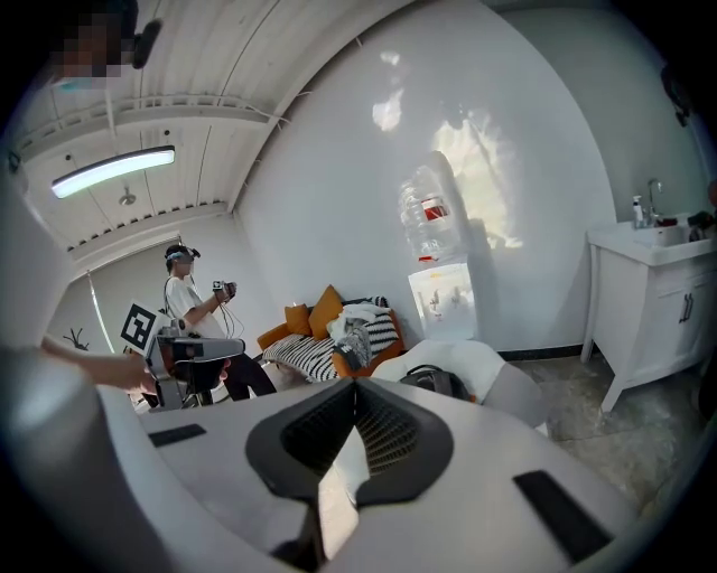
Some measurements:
What's the distance from my viewpoint to the backpack? Tell me briefly.
Answer: Approximately 59.6 centimeters.
At what distance from the camera does the spot at (390, 334) appear? Tell me briefly.
Answer: About 117.5 centimeters from the camera.
For this image, is the camera closer to the spot at (468, 278) or not, when compared with the spot at (249, 203)?
Answer: yes
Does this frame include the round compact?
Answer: no
